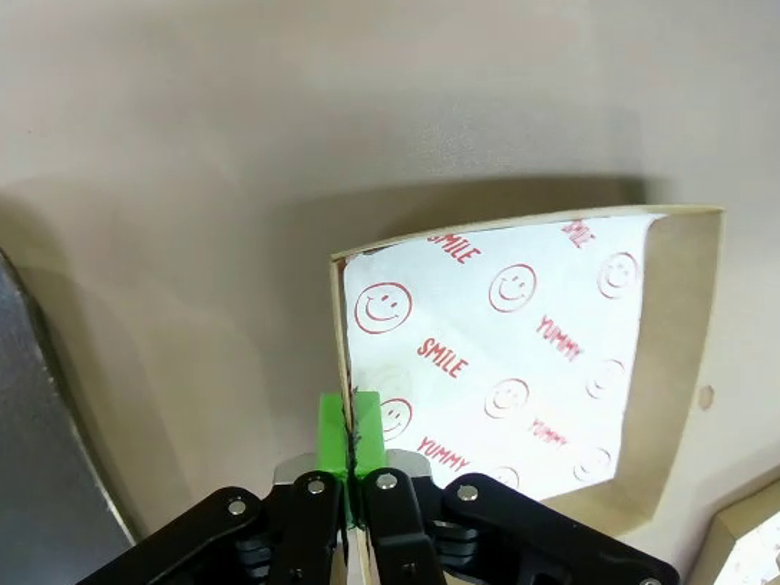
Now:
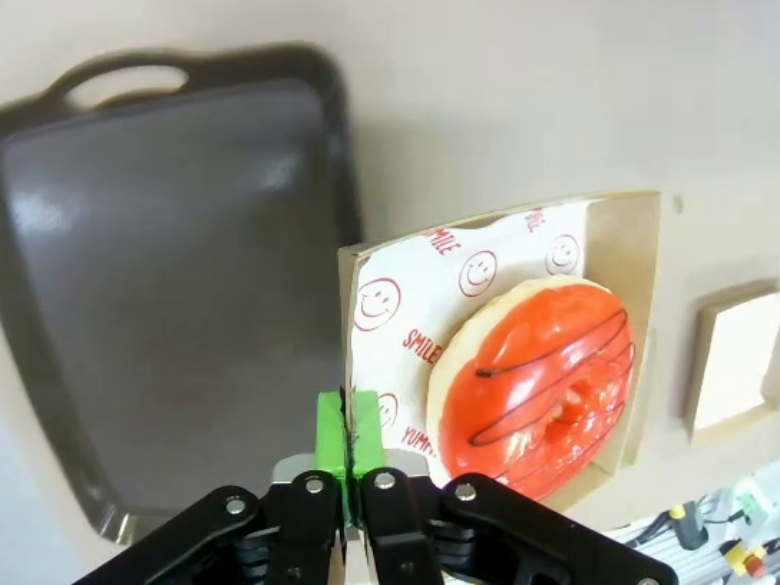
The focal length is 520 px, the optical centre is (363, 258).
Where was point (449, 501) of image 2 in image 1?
on the gripper
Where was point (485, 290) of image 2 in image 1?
moved
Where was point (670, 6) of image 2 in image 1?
[725, 42]
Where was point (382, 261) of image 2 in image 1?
moved
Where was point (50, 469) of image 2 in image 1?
out of view
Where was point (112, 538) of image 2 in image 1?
out of view
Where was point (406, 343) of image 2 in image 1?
moved
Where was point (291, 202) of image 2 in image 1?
[31, 456]
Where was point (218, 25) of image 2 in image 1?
out of view
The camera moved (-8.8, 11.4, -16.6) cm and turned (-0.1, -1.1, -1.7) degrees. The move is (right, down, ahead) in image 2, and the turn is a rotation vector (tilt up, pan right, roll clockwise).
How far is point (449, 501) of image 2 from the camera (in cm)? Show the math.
In image 1: it moves with the camera, so can't triangulate
Depth by eye ≈ 9.4 cm
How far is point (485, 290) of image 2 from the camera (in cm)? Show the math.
In image 1: it moved, so can't triangulate
Depth by eye ≈ 16.7 cm
